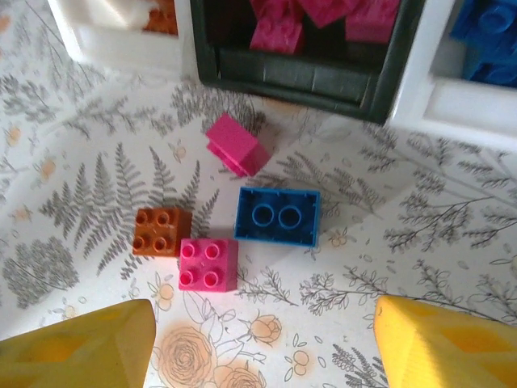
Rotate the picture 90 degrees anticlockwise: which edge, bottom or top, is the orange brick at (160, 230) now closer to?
bottom
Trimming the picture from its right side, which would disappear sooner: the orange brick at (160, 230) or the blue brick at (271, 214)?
the blue brick
